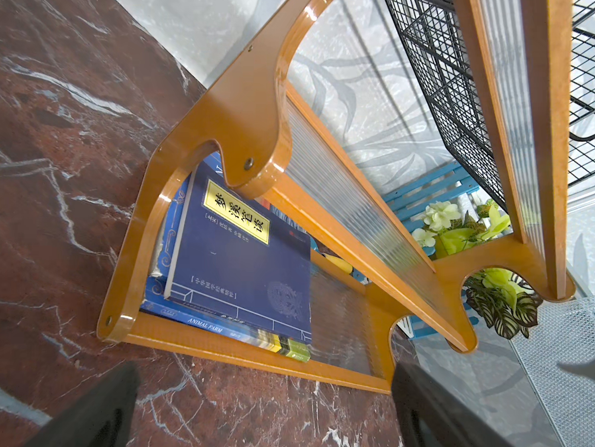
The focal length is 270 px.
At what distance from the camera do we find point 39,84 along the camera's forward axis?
0.20 m

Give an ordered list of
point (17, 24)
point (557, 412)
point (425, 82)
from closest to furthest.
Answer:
point (17, 24)
point (425, 82)
point (557, 412)

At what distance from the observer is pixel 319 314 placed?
0.42 metres

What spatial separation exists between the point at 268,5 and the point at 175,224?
0.35 meters

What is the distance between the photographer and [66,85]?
0.23 metres

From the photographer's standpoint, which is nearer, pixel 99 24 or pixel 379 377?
pixel 99 24

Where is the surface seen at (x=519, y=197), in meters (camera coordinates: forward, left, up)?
(0.355, -0.260, 0.029)

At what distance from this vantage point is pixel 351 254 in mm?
193

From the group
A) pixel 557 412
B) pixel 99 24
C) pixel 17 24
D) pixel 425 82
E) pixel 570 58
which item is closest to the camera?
pixel 570 58

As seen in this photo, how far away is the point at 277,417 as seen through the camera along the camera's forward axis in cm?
28.1

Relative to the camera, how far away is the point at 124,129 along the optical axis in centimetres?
26.2

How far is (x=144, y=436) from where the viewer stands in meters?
0.17

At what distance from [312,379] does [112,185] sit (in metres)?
0.29

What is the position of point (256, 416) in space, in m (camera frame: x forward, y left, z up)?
(0.260, 0.042, -0.179)

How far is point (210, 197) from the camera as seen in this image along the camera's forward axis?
0.816 ft

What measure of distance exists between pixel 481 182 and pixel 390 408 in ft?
1.33

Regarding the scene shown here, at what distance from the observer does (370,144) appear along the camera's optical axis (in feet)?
2.02

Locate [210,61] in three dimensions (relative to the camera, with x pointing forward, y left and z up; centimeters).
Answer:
(42.8, 14.5, 24.9)

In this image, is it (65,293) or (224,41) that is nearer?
(65,293)

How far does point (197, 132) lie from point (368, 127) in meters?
0.47

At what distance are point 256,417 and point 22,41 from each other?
38.9cm

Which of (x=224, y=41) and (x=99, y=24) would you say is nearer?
(x=99, y=24)

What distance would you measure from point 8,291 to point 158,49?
355 mm
